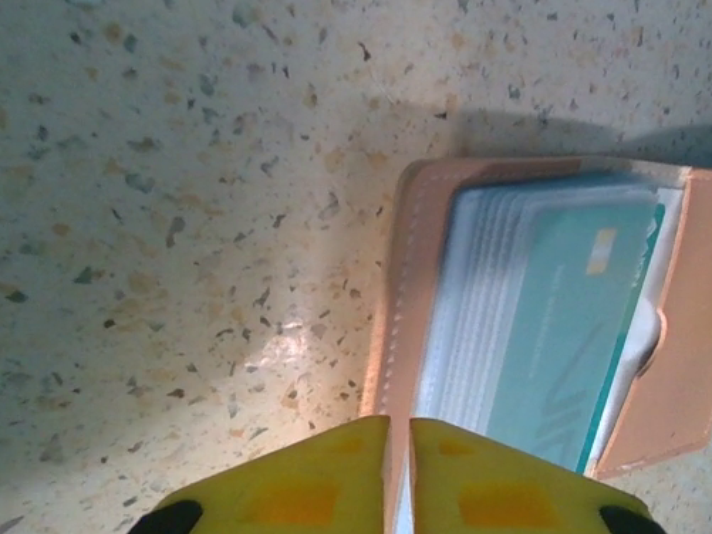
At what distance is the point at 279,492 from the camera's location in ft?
0.233

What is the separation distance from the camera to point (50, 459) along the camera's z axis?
9.0cm

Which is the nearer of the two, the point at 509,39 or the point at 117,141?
the point at 117,141

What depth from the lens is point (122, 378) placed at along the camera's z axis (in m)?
0.091

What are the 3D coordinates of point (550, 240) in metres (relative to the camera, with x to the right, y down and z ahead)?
(0.040, -0.005, 0.112)

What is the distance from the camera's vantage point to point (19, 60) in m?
0.069

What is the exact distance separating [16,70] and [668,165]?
0.484 ft

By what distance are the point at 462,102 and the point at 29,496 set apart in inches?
3.97

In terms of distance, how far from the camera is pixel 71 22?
7.0cm

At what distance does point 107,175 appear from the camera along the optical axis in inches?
3.11

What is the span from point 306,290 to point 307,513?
0.146 feet

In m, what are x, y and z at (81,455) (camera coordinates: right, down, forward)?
(-0.044, 0.030, 0.093)

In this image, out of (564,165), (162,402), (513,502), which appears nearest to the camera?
(513,502)

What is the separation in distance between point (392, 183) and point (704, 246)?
0.106m

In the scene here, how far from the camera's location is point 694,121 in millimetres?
158

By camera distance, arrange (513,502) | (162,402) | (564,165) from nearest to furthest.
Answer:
(513,502)
(162,402)
(564,165)

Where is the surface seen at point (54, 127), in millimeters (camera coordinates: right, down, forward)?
(-39, -18, 73)

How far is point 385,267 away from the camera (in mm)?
111

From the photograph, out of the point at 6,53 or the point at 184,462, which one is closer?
the point at 6,53

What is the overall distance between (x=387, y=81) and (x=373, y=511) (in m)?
0.070

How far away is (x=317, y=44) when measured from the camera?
8.8cm

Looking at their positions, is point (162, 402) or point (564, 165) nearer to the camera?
point (162, 402)
